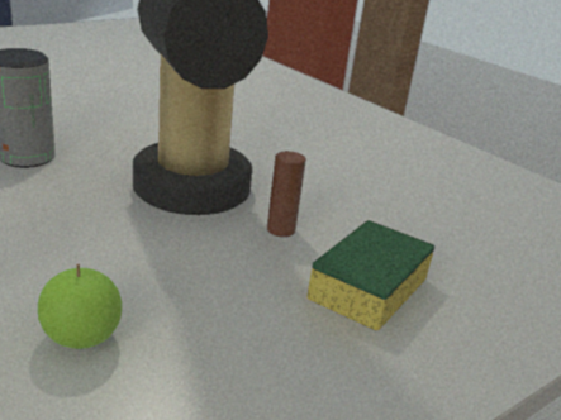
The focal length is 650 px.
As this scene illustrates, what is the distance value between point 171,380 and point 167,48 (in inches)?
11.87

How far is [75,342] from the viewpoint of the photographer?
17.69 inches

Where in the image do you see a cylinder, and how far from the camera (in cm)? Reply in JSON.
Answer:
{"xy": [285, 192], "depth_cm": 63.3}

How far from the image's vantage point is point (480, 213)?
75.9 cm

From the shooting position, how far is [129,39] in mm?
1286

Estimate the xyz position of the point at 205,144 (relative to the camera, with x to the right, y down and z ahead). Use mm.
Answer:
(-78, -67, 670)

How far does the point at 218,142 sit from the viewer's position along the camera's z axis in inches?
26.68

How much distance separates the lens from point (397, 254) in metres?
0.575

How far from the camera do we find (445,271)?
635 millimetres

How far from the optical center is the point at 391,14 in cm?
283.7

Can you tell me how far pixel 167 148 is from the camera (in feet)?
2.219

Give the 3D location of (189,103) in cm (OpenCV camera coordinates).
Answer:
(-9.1, -10.6, 64.6)

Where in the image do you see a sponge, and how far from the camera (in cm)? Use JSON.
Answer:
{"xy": [370, 273], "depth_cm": 54.2}

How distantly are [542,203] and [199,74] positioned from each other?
1.482ft
